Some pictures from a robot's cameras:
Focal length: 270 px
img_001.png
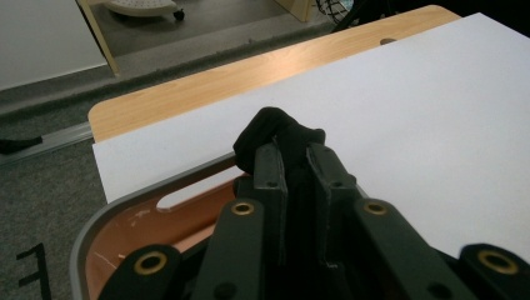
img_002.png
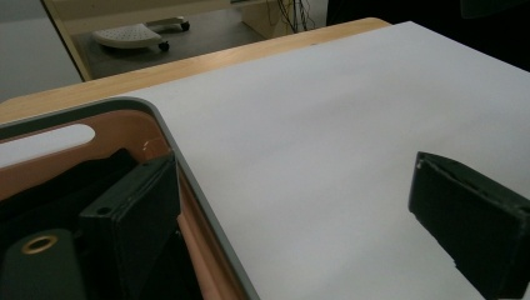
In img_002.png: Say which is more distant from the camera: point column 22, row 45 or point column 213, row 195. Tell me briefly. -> It's point column 22, row 45.
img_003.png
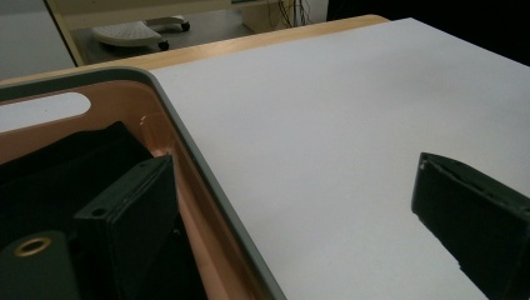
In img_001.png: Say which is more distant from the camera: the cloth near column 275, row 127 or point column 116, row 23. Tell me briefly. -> The more distant is point column 116, row 23.
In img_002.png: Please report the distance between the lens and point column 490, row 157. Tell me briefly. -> About 329 mm from the camera.
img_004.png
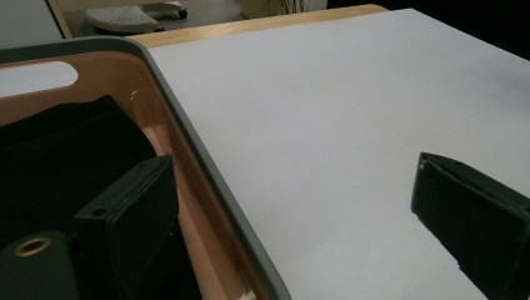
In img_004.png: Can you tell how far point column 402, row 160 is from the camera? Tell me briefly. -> It's roughly 278 mm from the lens.
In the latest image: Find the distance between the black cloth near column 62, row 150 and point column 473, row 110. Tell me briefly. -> 455 mm
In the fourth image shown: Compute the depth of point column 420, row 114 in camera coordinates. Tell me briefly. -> About 337 mm from the camera.
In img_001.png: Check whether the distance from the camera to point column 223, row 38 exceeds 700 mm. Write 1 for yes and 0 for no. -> 1
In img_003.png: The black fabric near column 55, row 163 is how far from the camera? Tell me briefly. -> It's 218 mm away.
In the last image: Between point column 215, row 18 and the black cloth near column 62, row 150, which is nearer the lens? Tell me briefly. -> That's the black cloth near column 62, row 150.
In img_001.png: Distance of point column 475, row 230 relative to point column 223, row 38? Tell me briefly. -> Around 1527 mm.
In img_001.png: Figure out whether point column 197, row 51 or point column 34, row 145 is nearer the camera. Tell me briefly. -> It's point column 34, row 145.
